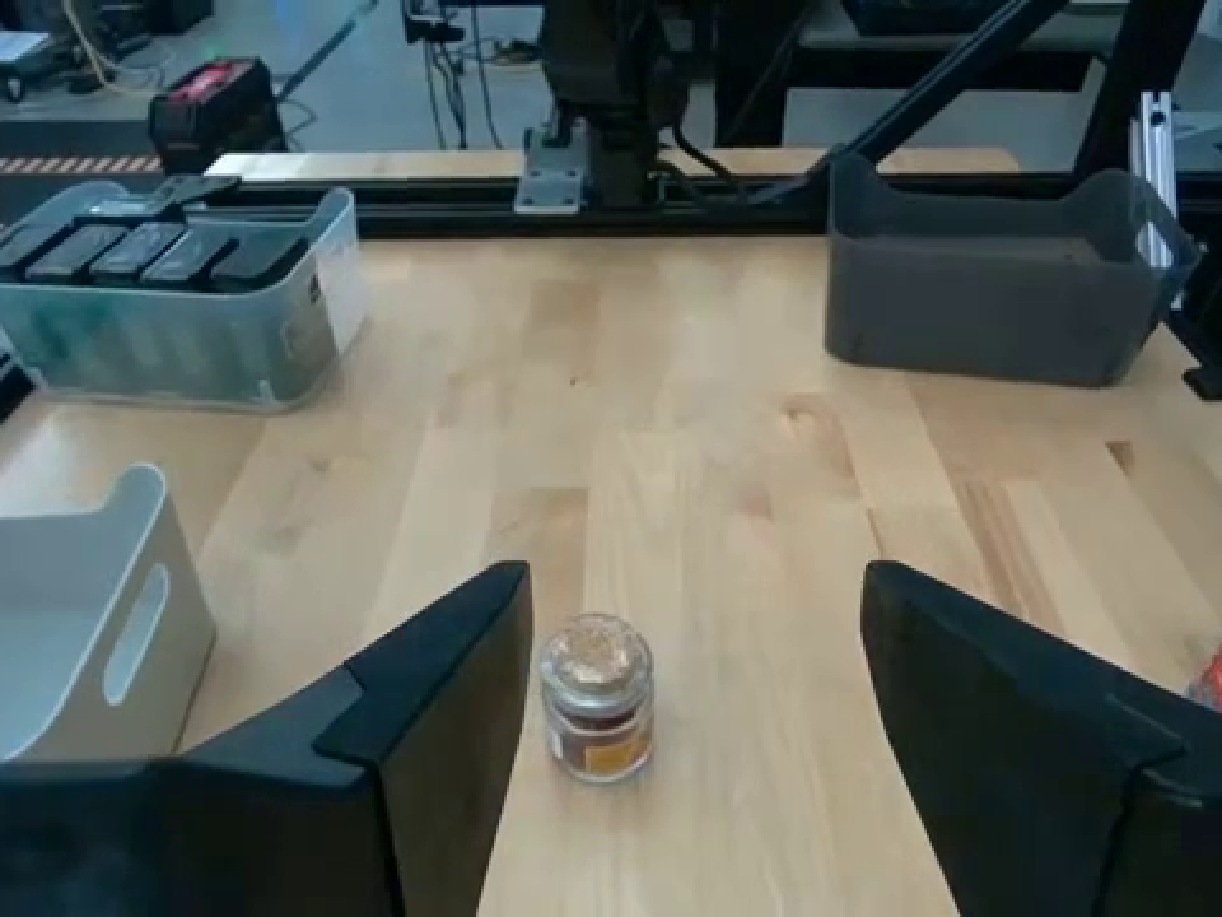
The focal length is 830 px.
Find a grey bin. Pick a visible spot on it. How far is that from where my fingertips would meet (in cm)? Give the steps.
Where the fingertips would meet: at (694, 610), depth ≈ 11.0 cm
Grey bin: at (999, 289), depth ≈ 45.7 cm
Forward = object depth - fingertip depth = 45.7 - 11.0 = 34.7 cm
Right of the fingertips ≈ 20.2 cm
Down from the fingertips ≈ -11.7 cm
Straight-line distance = √(forward² + right² + down²) = √(34.7² + 20.2² + (-11.7)²) = 41.8 cm
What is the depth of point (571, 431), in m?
0.464
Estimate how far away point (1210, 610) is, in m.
0.361
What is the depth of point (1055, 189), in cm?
64.0
